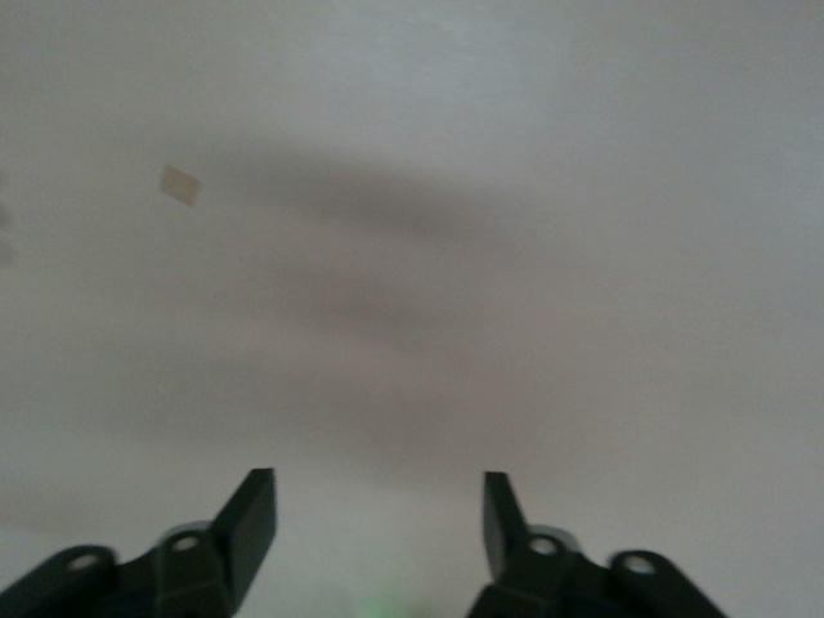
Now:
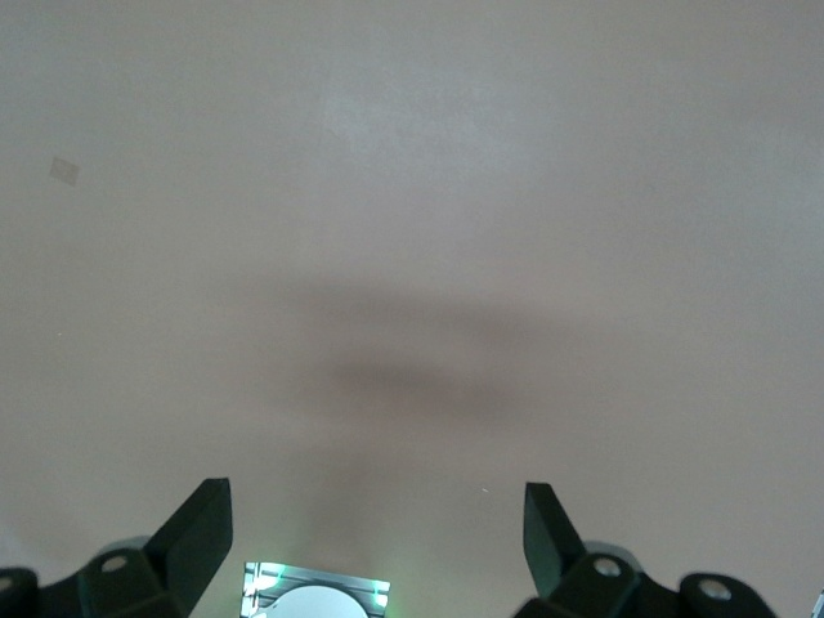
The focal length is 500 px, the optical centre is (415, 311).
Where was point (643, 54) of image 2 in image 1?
out of view
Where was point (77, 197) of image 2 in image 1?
[196, 222]
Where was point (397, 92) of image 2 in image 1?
[657, 115]
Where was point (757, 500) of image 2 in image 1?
out of view
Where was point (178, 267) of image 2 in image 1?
[326, 318]
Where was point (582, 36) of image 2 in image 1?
out of view
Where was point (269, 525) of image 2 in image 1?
[397, 592]
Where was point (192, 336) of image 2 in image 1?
[334, 399]
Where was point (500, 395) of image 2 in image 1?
[686, 474]
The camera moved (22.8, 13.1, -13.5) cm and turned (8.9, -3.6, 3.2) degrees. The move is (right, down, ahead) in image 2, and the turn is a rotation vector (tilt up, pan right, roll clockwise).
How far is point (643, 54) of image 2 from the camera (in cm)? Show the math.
Match in image 1: out of view, so can't triangulate
Depth ≈ 52.0 cm
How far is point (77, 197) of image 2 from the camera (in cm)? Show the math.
Match in image 1: (196, 222)
Lens distortion: small
Corrected for the turn = (196, 222) rotated by (-8.9, 3.6, -3.2) degrees = (233, 313)
Shift in x = 233 - 77 = 156 px
Pixels from centre = 233 - 415 = -182 px
Depth = (focal length * move right - pixels from centre * move ahead) / shift = (500 * 22.8 - (-182) * (-13.5)) / 156 = (11400 - 2457) / 156 = 8943 / 156 = 57.3 cm
